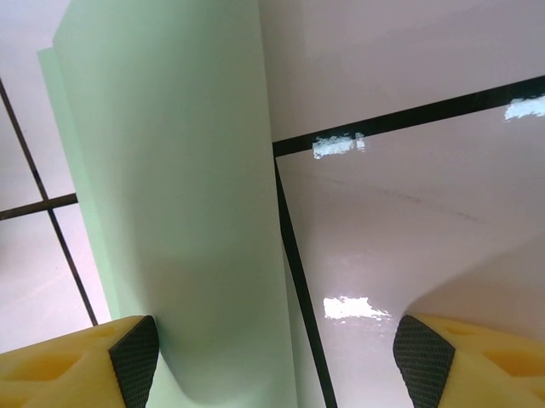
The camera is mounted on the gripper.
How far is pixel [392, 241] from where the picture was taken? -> 8.5 cm
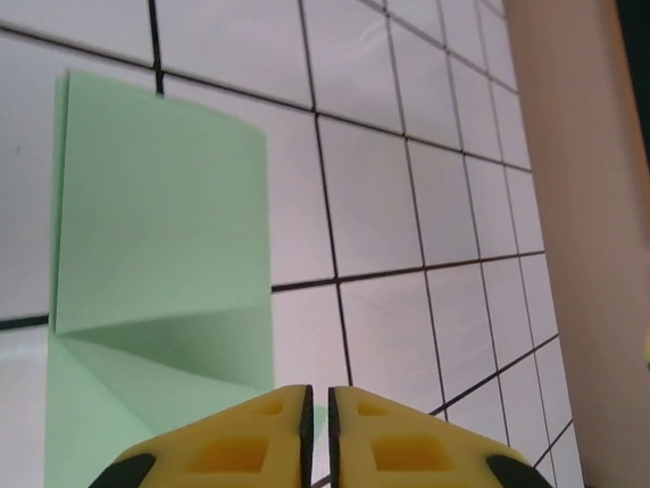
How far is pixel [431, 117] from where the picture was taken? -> 37.9 cm
